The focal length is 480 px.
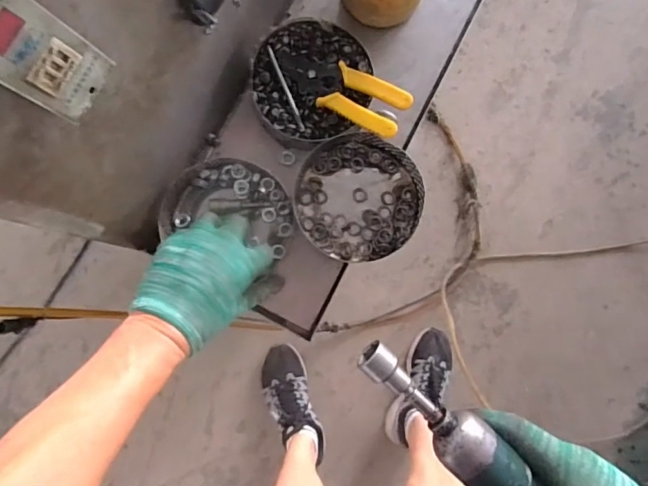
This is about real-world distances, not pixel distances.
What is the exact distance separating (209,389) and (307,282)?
80.0 cm

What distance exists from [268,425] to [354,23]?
1.024m

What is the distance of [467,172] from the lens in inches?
50.51

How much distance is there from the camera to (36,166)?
0.347m

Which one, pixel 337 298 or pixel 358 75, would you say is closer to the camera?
pixel 358 75

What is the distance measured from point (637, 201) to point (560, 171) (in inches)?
9.95

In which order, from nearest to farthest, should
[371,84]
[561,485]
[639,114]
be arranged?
[561,485]
[371,84]
[639,114]

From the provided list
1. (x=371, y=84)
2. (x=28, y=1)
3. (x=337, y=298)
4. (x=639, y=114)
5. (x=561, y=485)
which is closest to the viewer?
(x=28, y=1)

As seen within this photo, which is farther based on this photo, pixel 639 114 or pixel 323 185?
pixel 639 114

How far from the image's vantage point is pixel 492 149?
1328mm

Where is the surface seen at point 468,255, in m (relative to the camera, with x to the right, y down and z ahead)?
(0.385, 0.028, 1.282)

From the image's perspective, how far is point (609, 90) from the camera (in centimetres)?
139.2

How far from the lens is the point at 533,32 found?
4.413ft

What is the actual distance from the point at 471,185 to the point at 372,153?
32.46 inches

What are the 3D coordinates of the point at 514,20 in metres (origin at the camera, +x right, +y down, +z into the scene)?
(0.526, -0.617, 1.275)

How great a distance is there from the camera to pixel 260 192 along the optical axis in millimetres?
530

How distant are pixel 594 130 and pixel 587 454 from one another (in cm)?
127.4

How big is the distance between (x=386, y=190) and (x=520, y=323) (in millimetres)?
931

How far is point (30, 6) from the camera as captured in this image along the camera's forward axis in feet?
0.896

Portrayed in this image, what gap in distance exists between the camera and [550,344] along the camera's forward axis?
131.1 centimetres

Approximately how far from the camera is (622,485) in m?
0.318

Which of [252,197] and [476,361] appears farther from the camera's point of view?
[476,361]

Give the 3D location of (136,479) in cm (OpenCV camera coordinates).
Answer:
(-44.3, 55.5, 120.6)
